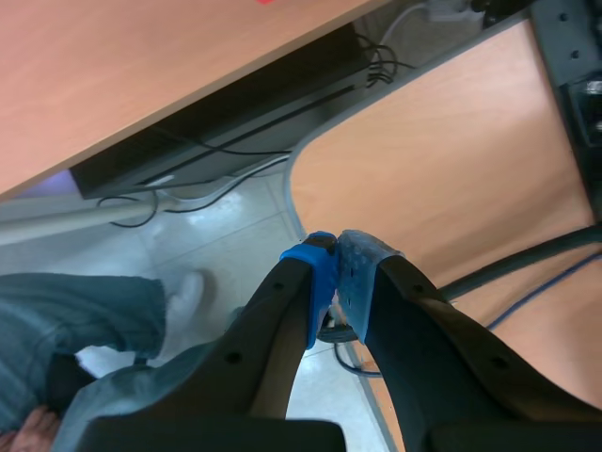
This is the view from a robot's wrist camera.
Pixel (198, 172) appears at a camera distance of 803 mm.
Seen from the camera, pixel (76, 315) lies at a depth of 795 mm.
As the crow flies, pixel (307, 32) to pixel (76, 315) is 767 mm.
The picture puts pixel (433, 101) at a depth of 316 mm.
As for pixel (529, 49) and pixel (17, 42), the farther away is pixel (17, 42).
Pixel (307, 32) is at a depth of 337 mm.
The scene depth at pixel (302, 190) is 345 mm.
